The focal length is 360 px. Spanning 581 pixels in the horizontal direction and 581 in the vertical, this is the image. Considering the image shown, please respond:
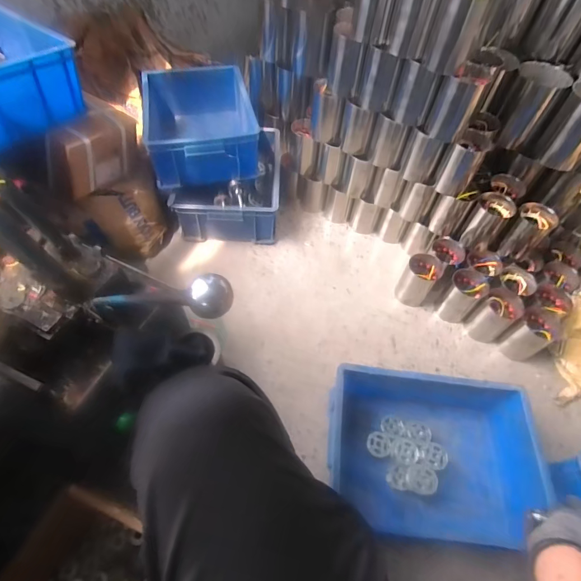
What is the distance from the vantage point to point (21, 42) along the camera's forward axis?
0.759 meters

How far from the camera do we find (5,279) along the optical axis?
574mm

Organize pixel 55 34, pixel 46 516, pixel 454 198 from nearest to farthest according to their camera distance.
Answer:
pixel 46 516 → pixel 55 34 → pixel 454 198

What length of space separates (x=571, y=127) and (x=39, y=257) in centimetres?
107.0

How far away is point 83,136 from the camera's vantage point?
769mm

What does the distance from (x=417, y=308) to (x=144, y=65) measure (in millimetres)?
1126

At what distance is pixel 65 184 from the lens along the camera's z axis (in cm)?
83.3

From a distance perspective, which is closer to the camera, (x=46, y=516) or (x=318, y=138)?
(x=46, y=516)

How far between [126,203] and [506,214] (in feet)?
3.051

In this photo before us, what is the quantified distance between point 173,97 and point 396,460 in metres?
1.146

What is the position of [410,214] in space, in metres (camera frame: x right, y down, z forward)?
(0.329, -0.209, 0.999)

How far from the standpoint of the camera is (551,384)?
2.871 ft

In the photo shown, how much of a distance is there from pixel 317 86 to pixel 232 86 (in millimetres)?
353

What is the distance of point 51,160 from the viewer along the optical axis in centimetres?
78.2

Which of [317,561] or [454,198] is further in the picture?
[454,198]

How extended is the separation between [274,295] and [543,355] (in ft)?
2.307

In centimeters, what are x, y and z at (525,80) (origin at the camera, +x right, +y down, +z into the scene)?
(52.3, -46.6, 81.0)

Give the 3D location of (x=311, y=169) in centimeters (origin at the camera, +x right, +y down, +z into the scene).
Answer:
(6.0, -34.9, 105.0)

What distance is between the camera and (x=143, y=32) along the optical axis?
1.121 m

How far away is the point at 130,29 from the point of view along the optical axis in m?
1.102

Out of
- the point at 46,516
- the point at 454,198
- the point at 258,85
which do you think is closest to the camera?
the point at 46,516

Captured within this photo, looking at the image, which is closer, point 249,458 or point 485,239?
point 249,458

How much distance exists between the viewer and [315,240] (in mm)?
1107
